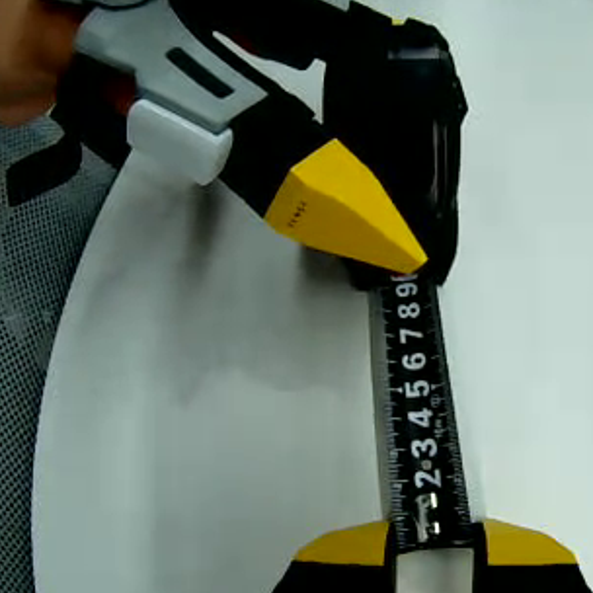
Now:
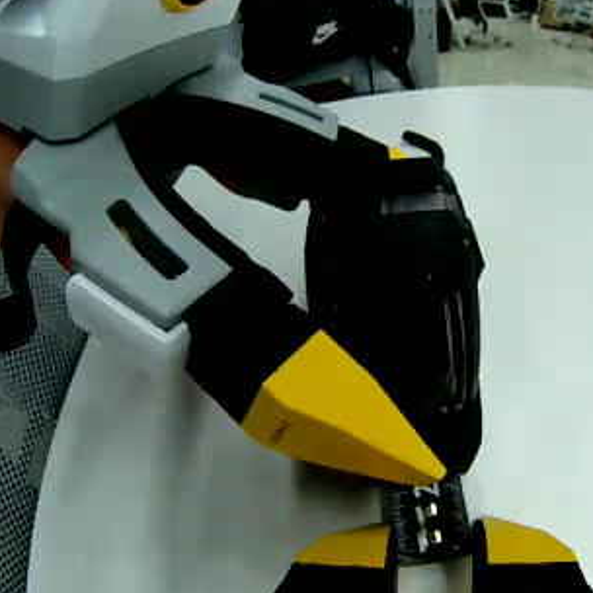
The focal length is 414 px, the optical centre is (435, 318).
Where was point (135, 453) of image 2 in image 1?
[149, 296]
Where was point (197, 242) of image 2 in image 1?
[240, 75]
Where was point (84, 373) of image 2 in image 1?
[96, 245]
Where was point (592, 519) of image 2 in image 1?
[556, 345]
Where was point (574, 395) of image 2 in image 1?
[547, 240]
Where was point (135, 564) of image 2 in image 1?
[144, 395]
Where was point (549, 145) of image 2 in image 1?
[546, 40]
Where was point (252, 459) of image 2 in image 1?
[258, 287]
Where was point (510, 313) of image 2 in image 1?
[494, 170]
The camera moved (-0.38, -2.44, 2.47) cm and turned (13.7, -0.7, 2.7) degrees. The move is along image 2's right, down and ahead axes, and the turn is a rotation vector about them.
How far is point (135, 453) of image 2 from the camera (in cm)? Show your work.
Match in image 1: (149, 296)
Lens distortion: too large to triangulate
Depth ~ 14.2 cm
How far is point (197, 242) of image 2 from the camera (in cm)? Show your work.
Match in image 1: (240, 75)
Lens distortion: too large to triangulate
Depth ~ 8.9 cm
